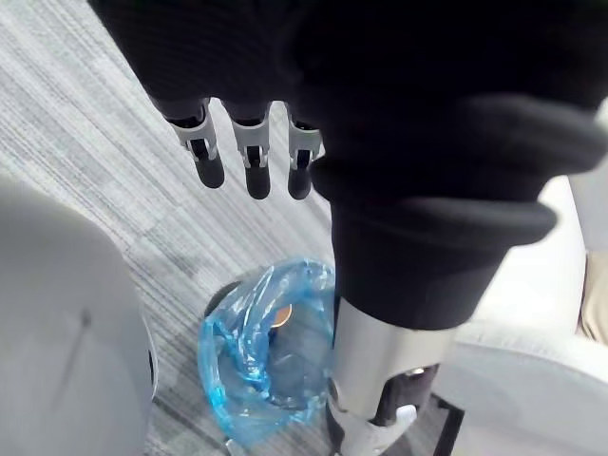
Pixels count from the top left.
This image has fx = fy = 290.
The distance between the camera and the surface at (89, 85) comes out to 51.1cm.
In this image, the depth of the surface at (117, 169) is roughly 52.3cm.
The depth of the surface at (448, 361) is 56.2cm.
The estimated depth of the surface at (366, 352) from the camera is 8.1cm.
